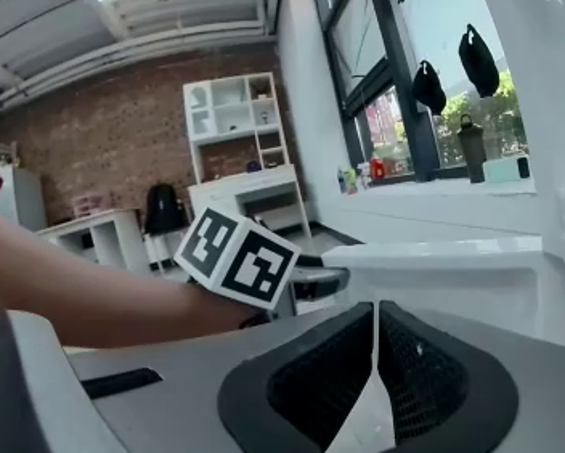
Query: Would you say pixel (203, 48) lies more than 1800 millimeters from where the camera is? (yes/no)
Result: yes
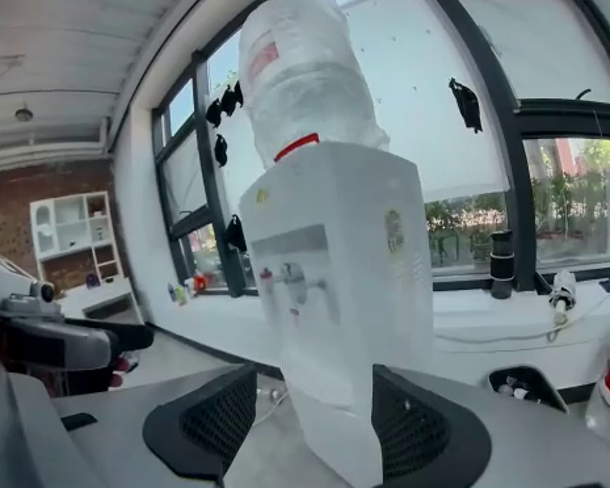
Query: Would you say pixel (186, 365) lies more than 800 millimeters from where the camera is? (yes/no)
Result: yes
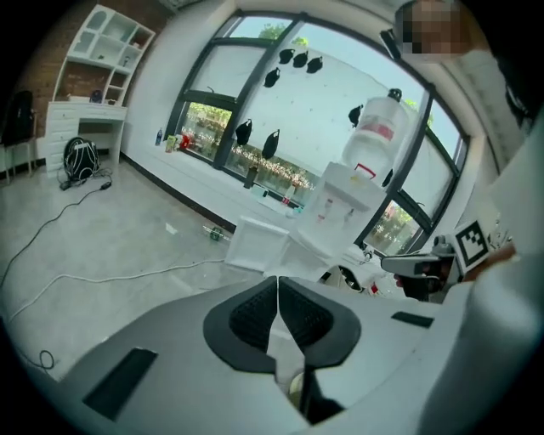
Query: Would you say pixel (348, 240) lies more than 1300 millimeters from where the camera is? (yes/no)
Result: no
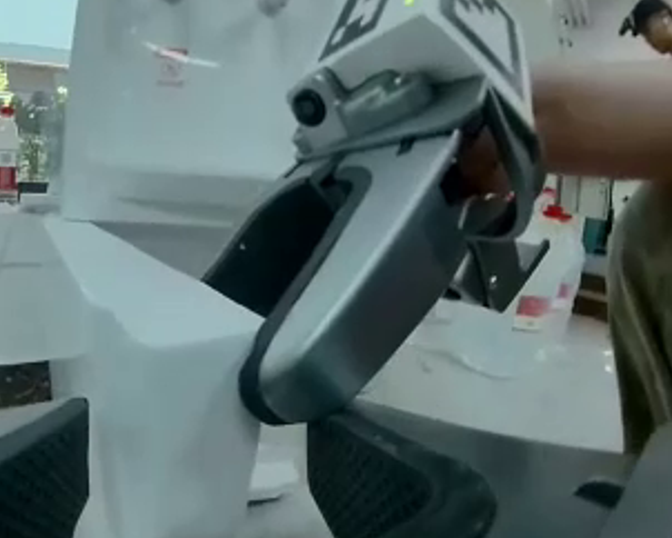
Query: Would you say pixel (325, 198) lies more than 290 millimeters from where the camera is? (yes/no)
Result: no
